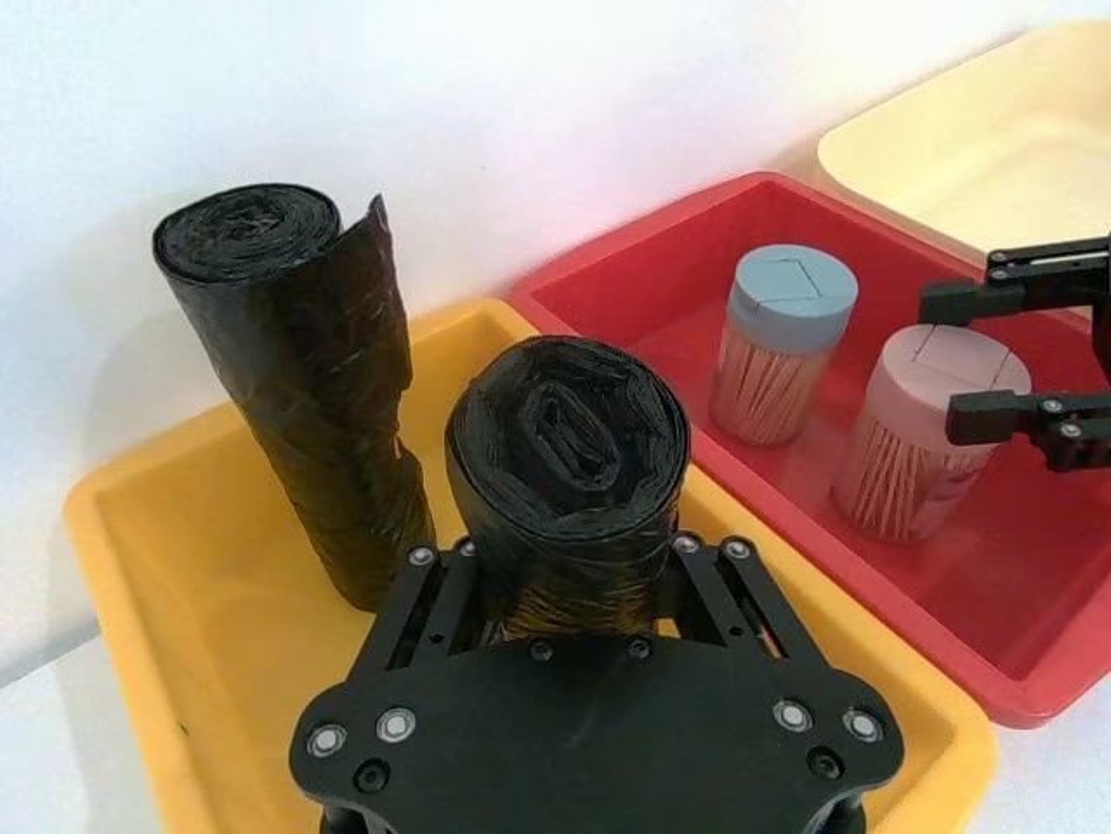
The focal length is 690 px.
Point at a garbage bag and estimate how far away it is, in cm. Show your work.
Pixel: (566, 435)
Edges: (452, 486), (681, 486)
Apparent size = 681 − 452 = 229 px
Real size ≈ 4.3 cm
Distance from the camera = focal length × real size ÷ apparent size = 690 × 4.3 ÷ 229 = 13.0 cm
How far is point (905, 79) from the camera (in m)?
0.424
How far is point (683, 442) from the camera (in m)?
0.128
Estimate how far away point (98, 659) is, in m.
0.255
